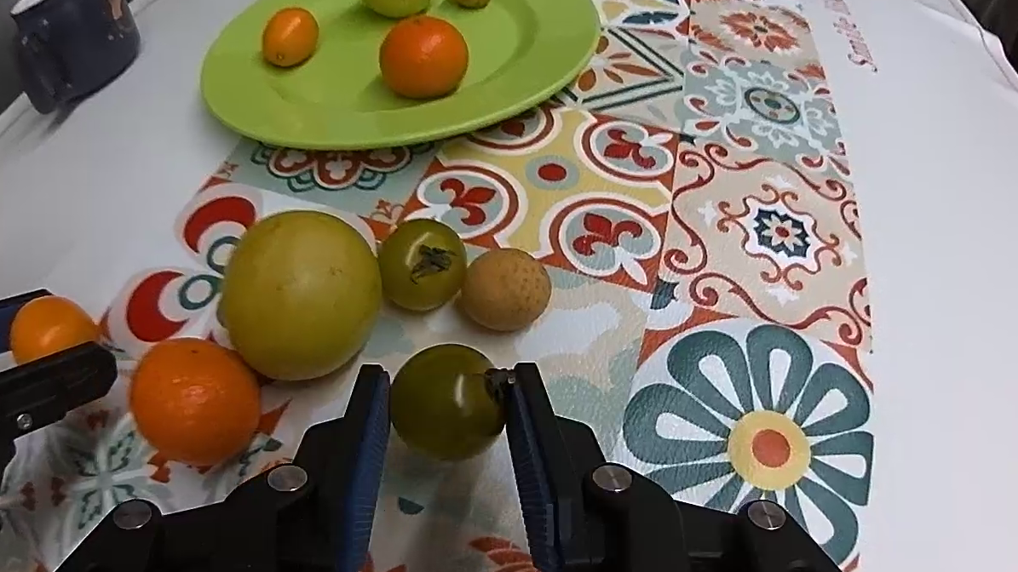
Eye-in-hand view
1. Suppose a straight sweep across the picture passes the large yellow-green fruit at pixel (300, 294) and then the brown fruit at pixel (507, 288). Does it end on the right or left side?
Right.
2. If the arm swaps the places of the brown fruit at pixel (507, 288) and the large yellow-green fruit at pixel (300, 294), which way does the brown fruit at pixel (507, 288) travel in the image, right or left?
Left.
